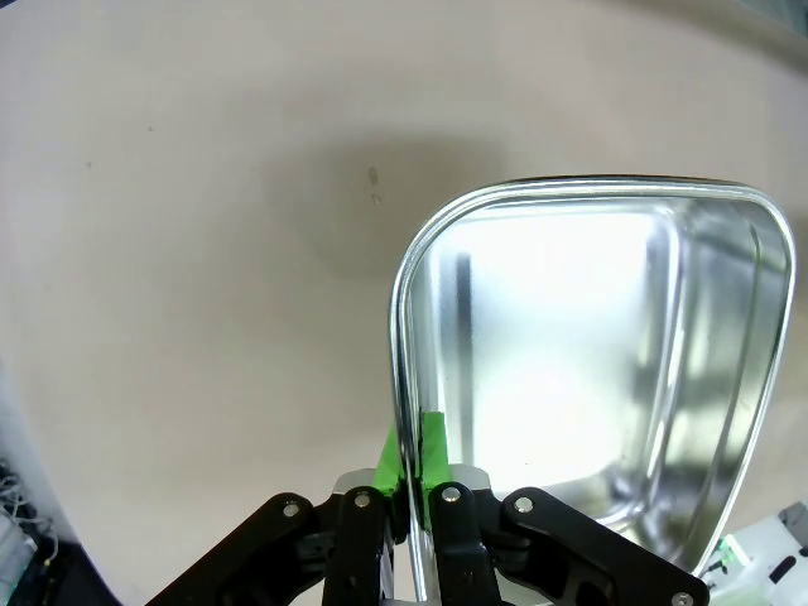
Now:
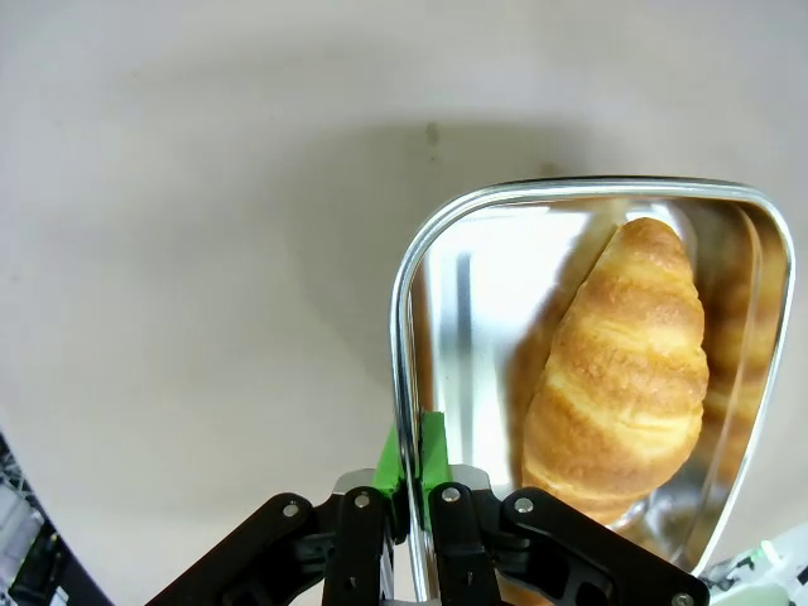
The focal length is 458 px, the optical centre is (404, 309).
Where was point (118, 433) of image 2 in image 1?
[127, 417]
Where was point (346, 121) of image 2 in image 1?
[308, 170]
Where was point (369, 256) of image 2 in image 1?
[327, 270]
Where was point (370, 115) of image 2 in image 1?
[325, 165]
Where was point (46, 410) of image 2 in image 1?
[66, 399]
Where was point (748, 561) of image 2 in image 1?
[719, 565]
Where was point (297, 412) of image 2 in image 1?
[274, 395]
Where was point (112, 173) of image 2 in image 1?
[135, 206]
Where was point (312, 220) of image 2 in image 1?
[284, 242]
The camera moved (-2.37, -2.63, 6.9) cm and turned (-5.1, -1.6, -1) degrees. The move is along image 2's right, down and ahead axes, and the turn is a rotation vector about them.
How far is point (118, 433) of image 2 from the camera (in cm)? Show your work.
Same point in image 1: (127, 417)
Lens distortion: too large to triangulate
Depth ~ 24.2 cm
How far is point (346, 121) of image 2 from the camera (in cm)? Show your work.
Same point in image 1: (308, 170)
Lens distortion: too large to triangulate
Depth ~ 18.9 cm
